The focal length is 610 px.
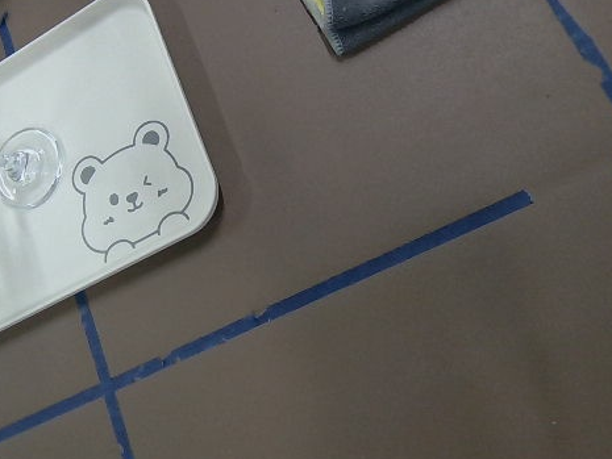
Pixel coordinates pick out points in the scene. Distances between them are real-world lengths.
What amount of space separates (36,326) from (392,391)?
28.2 centimetres

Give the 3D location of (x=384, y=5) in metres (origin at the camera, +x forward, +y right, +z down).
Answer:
(0.411, 0.054, -0.152)

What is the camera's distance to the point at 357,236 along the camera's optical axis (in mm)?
409

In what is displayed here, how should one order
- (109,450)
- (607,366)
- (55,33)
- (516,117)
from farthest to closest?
(55,33)
(109,450)
(516,117)
(607,366)

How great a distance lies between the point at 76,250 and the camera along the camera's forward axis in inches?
18.53

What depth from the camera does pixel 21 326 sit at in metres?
0.48

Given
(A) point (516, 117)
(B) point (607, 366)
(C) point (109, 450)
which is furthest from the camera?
(C) point (109, 450)

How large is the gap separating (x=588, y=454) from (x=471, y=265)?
0.12 m

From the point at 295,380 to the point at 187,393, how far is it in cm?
8.0

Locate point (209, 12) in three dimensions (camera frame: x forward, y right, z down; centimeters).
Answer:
(47.0, -7.6, -17.2)

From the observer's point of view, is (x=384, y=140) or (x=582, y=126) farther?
(x=384, y=140)

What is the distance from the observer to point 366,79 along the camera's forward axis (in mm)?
423

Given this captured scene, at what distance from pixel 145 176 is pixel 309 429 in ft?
0.72

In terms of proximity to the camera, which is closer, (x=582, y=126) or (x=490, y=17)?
(x=582, y=126)

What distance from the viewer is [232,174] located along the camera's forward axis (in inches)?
17.44

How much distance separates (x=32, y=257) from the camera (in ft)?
1.58

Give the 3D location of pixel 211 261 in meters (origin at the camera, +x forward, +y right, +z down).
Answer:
(0.437, -0.068, 0.023)

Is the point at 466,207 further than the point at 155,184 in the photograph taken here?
No

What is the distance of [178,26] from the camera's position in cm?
47.6

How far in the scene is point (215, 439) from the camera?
0.42m

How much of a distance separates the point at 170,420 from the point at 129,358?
0.06 metres

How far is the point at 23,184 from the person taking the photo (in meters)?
0.49
